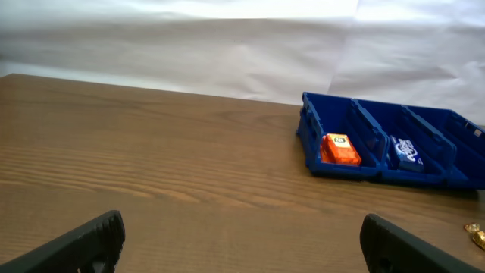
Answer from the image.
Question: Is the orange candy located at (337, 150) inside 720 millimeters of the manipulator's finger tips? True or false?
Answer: true

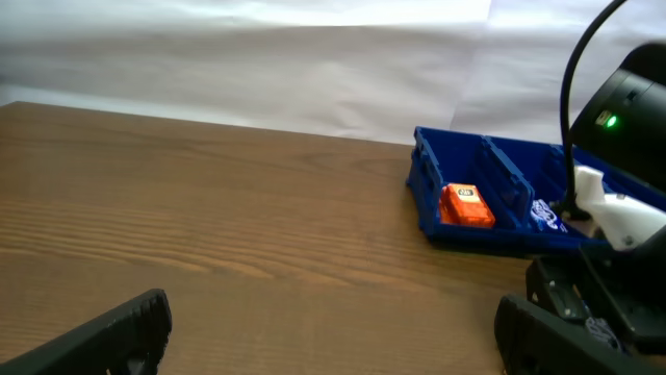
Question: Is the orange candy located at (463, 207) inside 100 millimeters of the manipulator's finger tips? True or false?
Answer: false

